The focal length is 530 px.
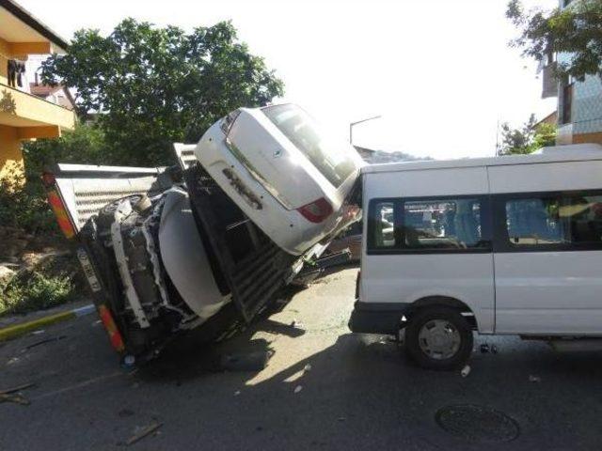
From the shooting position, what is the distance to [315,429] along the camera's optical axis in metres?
4.30

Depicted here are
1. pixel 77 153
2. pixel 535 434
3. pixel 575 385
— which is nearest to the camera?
pixel 535 434

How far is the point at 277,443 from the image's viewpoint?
4094 millimetres

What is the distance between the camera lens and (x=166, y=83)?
13703 mm

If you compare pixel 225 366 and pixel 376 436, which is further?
pixel 225 366

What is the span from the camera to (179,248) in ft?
18.5

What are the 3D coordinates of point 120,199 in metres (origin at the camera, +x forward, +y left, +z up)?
(6.53, 2.21, 0.32)

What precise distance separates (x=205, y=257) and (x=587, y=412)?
4.03 meters

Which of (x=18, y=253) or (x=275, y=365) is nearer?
(x=275, y=365)

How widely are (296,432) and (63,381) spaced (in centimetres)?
296

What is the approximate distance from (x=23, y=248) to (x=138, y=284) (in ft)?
21.7

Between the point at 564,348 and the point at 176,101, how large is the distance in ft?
37.8

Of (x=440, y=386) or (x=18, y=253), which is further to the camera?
(x=18, y=253)

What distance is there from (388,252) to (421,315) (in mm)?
725

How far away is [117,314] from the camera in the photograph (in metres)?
5.47

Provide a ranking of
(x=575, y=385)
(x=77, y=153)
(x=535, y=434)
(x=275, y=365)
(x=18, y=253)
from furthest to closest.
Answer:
1. (x=77, y=153)
2. (x=18, y=253)
3. (x=275, y=365)
4. (x=575, y=385)
5. (x=535, y=434)

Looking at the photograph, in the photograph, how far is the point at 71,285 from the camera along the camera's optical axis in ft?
31.9

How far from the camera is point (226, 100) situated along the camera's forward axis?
13773 mm

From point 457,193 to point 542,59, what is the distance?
169 inches

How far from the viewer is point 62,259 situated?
401 inches

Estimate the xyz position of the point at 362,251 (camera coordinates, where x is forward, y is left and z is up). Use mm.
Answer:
(5496, -637, -267)

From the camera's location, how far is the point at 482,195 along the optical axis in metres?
5.28

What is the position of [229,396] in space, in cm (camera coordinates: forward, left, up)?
(509, 69, -163)
